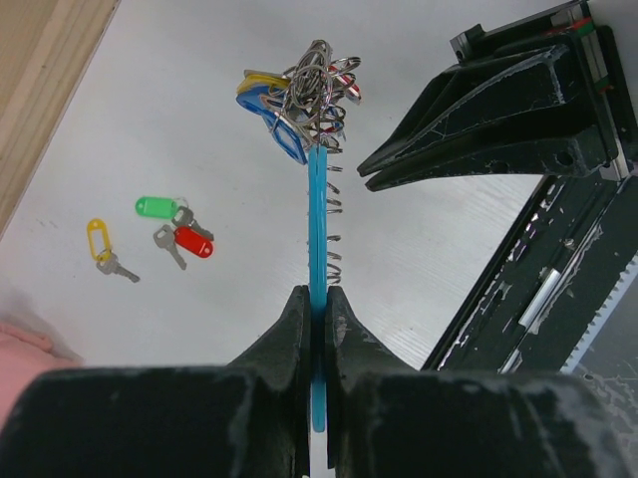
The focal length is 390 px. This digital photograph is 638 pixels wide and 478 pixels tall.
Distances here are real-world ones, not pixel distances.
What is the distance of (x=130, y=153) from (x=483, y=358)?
17.91 inches

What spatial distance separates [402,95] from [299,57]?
11.8cm

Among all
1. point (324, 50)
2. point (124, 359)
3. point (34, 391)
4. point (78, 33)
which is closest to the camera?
point (34, 391)

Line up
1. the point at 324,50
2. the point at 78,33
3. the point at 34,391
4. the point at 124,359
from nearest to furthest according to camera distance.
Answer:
the point at 34,391
the point at 324,50
the point at 78,33
the point at 124,359

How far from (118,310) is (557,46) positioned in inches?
18.52

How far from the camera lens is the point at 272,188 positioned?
42.8 centimetres

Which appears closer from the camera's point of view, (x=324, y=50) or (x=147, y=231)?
(x=324, y=50)

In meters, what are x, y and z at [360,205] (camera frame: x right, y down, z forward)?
(0.038, -0.036, 0.425)

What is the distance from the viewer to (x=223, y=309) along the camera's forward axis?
440 mm

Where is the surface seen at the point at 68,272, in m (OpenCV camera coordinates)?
(-0.297, 0.039, 0.445)

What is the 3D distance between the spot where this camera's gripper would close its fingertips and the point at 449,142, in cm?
12.2

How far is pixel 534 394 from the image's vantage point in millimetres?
32

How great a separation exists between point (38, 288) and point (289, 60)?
38.9 cm

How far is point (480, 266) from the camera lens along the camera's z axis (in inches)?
16.73

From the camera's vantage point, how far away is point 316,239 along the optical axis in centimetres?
11.8

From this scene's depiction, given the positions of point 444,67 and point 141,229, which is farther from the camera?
point 141,229

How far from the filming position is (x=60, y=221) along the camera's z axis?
441mm

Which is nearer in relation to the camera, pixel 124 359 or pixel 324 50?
pixel 324 50

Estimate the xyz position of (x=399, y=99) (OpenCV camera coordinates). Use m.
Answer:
(0.079, -0.149, 0.415)

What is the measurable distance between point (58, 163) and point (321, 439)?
1.544 ft

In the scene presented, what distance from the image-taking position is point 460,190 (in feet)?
1.376

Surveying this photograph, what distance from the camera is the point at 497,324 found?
42.6 cm

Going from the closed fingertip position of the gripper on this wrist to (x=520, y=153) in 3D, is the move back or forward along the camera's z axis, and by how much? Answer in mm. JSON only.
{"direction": "forward", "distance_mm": 35}

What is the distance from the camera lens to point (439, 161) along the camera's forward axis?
21.3 cm

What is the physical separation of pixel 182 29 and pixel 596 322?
21.73 inches

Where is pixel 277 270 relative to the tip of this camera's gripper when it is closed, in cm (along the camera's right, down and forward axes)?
(-5.0, 1.7, 28.5)

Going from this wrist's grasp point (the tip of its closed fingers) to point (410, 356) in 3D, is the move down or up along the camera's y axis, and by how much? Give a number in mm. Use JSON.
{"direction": "down", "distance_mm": 113}
